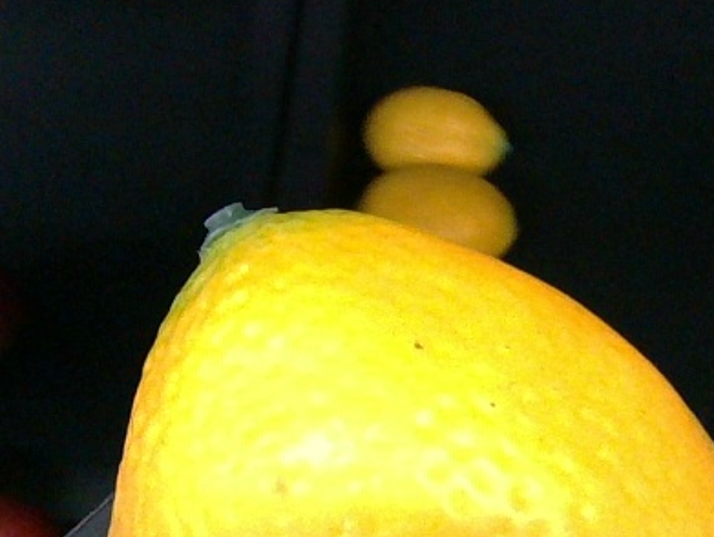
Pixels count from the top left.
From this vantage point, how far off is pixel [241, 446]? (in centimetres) Pixel [241, 446] lies at roughly 6.3 cm from the camera.
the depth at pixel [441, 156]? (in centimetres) As far as I can tell, pixel [441, 156] is 40.8 cm from the camera.
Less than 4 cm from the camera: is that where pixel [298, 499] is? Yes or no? No.
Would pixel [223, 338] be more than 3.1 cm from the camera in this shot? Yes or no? Yes.
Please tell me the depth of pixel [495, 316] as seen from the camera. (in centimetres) Pixel [495, 316] is at a depth of 6.9 cm.
